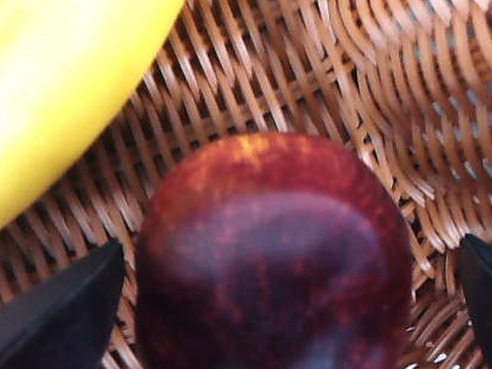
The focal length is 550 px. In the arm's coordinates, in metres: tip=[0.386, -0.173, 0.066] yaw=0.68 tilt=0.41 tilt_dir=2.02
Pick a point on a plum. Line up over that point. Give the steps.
Plum: pixel (275, 271)
Spot straight below the gripper: (298, 252)
Gap right in the picture ≈ -0.007 m
Gap up in the picture ≈ 0.003 m
Picture right, in the arm's axes = (cos(yaw), sin(yaw)) = (cos(0.68), sin(0.68)) = (0.778, 0.629)
Picture up, in the arm's axes = (-sin(yaw), cos(yaw)) = (-0.629, 0.778)
Move = gap right × picture right + gap up × picture up = -0.007 × (0.778, 0.629) + 0.003 × (-0.629, 0.778) = (-0.007, -0.002) m
Goal = tip + move = (0.386, -0.173) + (-0.007, -0.002) = (0.379, -0.175) m
Length of the move = √((-0.007)² + (-0.002)²) = 0.007 m
Lined up before moving (within 0.02 m)? 0.007 < 0.02, so yes
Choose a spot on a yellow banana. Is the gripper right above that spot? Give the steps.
Yellow banana: pixel (45, 48)
Spot straight below the gripper: (298, 252)
Gap right in the picture ≈ -0.048 m
Gap up in the picture ≈ 0.043 m
Picture right, in the arm's axes = (cos(yaw), sin(yaw)) = (cos(0.68), sin(0.68)) = (0.778, 0.629)
Picture up, in the arm's axes = (-sin(yaw), cos(yaw)) = (-0.629, 0.778)
Move = gap right × picture right + gap up × picture up = -0.048 × (0.778, 0.629) + 0.043 × (-0.629, 0.778) = (-0.064, 0.003) m
Goal = tip + move = (0.386, -0.173) + (-0.064, 0.003) = (0.322, -0.170) m
Length of the move = √((-0.064)² + 0.003²) = 0.064 m
Lined up (within 0.02 m)? 0.064 ≥ 0.02, so no
